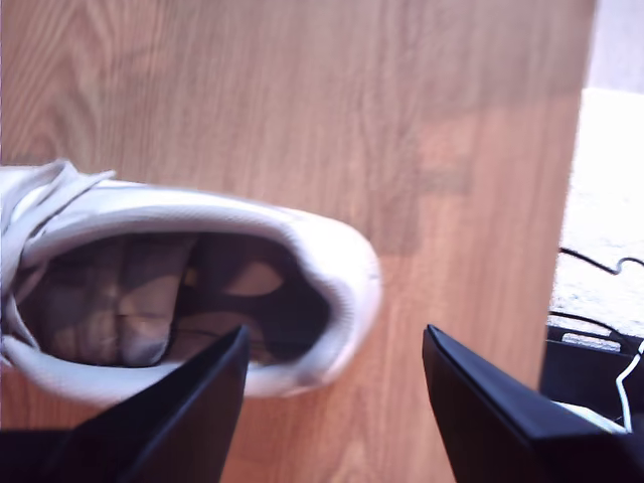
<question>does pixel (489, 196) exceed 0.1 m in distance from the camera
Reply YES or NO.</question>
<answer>YES</answer>
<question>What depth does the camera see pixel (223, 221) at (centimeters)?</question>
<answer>17.9 cm</answer>
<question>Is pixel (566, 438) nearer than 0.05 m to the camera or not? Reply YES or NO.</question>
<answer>NO</answer>
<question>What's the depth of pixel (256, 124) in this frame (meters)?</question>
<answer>0.257 m</answer>
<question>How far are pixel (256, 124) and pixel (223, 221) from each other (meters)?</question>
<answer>0.097 m</answer>
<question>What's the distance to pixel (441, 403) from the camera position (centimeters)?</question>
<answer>11.5 cm</answer>
